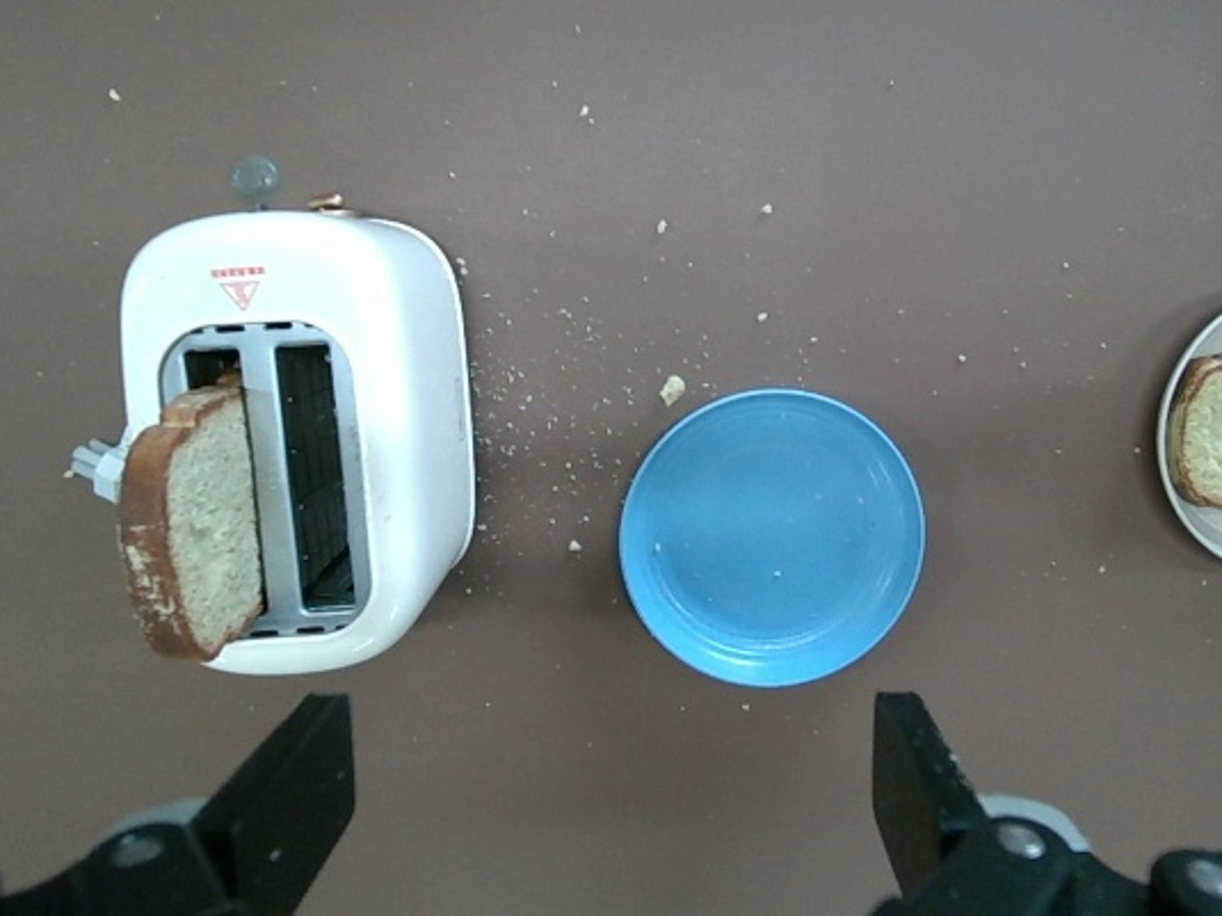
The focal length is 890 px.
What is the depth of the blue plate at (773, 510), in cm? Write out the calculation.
Real span ≈ 19.7 cm
Edges: (622, 537), (923, 537)
Span in pixels = 923 - 622 = 301 px
Depth = focal length × real span / span in pixels = 890 × 19.7 / 301 = 58.2 cm
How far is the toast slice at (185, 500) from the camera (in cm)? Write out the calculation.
Real span ≈ 10.6 cm
Edges: (175, 401), (201, 658)
Span in pixels = √((201 - 175)² + (658 - 401)²) = 258 px
Depth = focal length × real span / span in pixels = 890 × 10.6 / 258 = 36.6 cm
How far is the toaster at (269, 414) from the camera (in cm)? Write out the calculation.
Real span ≈ 21.7 cm
Edges: (253, 210), (291, 672)
Span in pixels = √((291 - 253)² + (672 - 210)²) = 464 px
Depth = focal length × real span / span in pixels = 890 × 21.7 / 464 = 41.6 cm
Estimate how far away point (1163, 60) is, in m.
0.571
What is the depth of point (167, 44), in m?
0.537
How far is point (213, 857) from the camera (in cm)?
11.0
